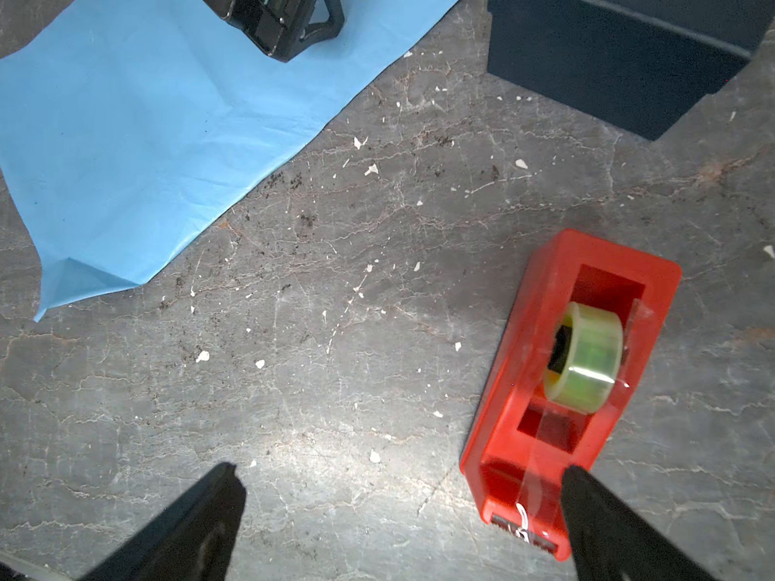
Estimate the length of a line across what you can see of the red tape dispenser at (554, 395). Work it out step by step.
Actual span: about 14.2 cm
Endpoints: (502, 527), (615, 244)
Apparent span = sqrt((615 - 502)^2 + (527 - 244)^2) = 305 px
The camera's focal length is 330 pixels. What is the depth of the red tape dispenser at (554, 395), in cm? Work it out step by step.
Distance from the camera = focal length * actual span / apparent span = 330 * 14.2 / 305 = 15.4 cm
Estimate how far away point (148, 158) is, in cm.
29.3
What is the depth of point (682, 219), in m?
0.220
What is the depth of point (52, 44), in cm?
32.3
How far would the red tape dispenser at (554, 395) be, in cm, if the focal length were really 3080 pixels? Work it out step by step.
Distance from the camera = focal length * actual span / apparent span = 3080 * 14.2 / 305 = 143.4 cm
